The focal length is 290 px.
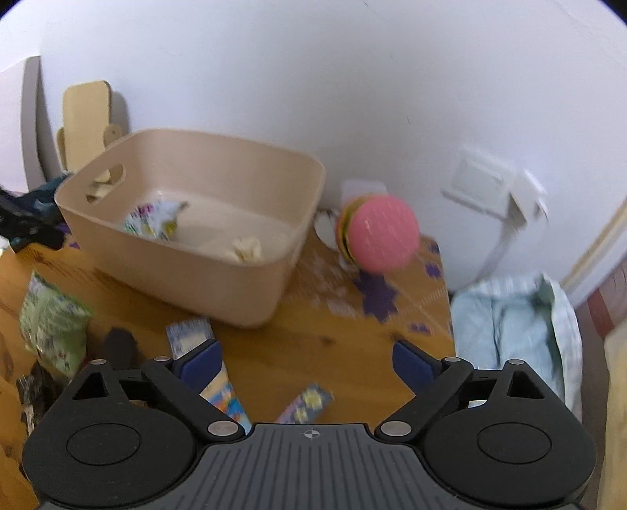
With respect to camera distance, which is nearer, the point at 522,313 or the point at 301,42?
the point at 301,42

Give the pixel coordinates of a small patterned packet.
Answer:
(308, 403)

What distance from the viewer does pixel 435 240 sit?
0.48 meters

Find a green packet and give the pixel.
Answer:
(55, 333)

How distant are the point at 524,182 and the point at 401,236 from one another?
0.797ft

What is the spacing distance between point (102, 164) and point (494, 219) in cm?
61.1

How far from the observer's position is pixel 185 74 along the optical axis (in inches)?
13.06

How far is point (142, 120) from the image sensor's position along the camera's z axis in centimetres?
39.2

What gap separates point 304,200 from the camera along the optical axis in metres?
0.38

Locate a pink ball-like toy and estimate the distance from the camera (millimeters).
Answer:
(382, 235), 308 millimeters

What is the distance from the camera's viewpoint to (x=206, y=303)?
0.28 meters

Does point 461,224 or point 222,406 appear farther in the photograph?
point 461,224

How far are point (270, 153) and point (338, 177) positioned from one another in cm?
12.2

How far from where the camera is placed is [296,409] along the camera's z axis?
243 mm

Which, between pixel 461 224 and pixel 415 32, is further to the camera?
pixel 461 224

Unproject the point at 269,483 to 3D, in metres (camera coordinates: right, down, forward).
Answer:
(-0.008, 0.037, 0.042)

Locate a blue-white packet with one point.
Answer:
(196, 336)

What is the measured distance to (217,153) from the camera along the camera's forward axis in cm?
37.4

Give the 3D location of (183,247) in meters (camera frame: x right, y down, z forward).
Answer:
(-0.103, -0.021, 0.213)

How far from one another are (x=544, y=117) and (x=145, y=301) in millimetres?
594

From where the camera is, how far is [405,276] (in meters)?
0.41
